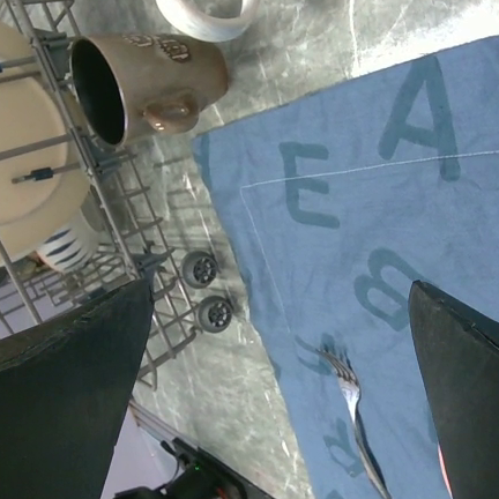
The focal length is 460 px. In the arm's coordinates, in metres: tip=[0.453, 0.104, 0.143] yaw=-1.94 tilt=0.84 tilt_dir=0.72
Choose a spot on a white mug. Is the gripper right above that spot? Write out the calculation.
White mug: at (178, 10)
Where the gripper would land: (456, 186)
Offset right in the picture ≈ -0.111 m
Offset up in the picture ≈ 0.077 m
Picture right, in the arm's axes = (cos(yaw), sin(yaw)) = (cos(-1.94), sin(-1.94)) = (-0.361, -0.933)
Picture up, in the arm's axes = (-sin(yaw), cos(yaw)) = (0.933, -0.361)
Move = offset right * picture right + offset up * picture up = -0.111 * (-0.361, -0.933) + 0.077 * (0.933, -0.361) = (0.112, 0.076) m
New position = tip + move = (0.453, 0.104) + (0.112, 0.076) = (0.565, 0.180) m
Length of the move = sqrt(0.112^2 + 0.076^2) = 0.135 m
Lined up (within 0.02 m)? 0.135 >= 0.02, so no
